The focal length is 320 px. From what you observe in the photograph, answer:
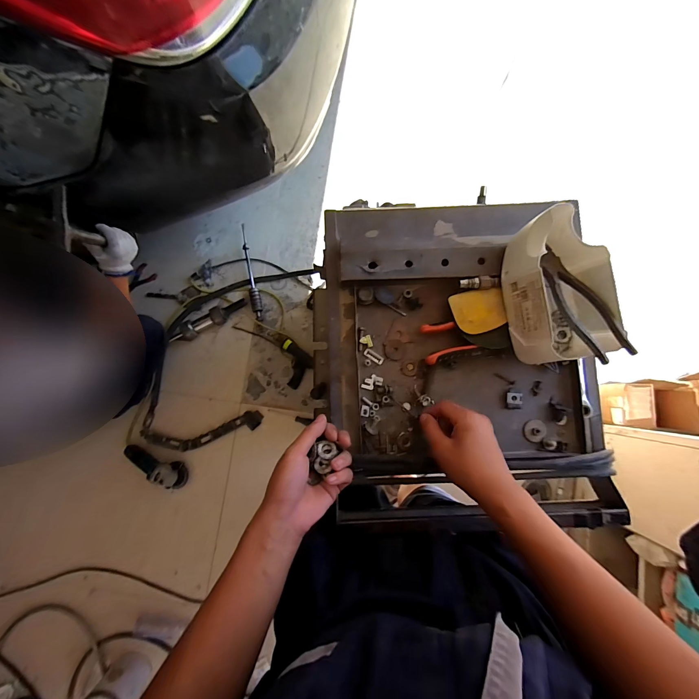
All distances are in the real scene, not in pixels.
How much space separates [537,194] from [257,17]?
1.93 meters

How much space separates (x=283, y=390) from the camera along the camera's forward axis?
4.363 feet

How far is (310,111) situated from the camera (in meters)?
1.10

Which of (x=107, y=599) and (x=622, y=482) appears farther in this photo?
(x=107, y=599)

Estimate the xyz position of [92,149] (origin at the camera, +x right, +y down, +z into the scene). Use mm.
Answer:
(-621, -483, 777)

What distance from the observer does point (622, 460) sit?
1110 mm

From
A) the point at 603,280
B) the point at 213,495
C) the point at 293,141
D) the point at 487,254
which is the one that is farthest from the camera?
the point at 213,495

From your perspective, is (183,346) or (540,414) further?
(183,346)

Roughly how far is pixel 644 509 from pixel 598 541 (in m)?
0.26

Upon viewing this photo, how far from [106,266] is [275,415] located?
76.1 centimetres

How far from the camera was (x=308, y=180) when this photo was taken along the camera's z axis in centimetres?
147.5

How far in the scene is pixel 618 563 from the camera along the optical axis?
1110 mm

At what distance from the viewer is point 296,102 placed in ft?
3.39

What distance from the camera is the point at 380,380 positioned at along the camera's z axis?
17.99 inches

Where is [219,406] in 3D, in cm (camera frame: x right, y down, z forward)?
(-54.3, 24.0, 134.5)

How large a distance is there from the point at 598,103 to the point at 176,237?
221.3 centimetres

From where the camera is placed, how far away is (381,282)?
461 millimetres

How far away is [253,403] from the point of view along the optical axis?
134.1 centimetres

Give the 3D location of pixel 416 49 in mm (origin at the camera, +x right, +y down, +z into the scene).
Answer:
(348, -1566, 1679)

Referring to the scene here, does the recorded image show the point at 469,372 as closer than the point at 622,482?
Yes

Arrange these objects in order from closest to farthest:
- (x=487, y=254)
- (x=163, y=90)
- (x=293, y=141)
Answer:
(x=487, y=254) → (x=163, y=90) → (x=293, y=141)

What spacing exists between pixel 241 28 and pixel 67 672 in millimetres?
2177

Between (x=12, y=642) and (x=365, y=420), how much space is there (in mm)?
1830
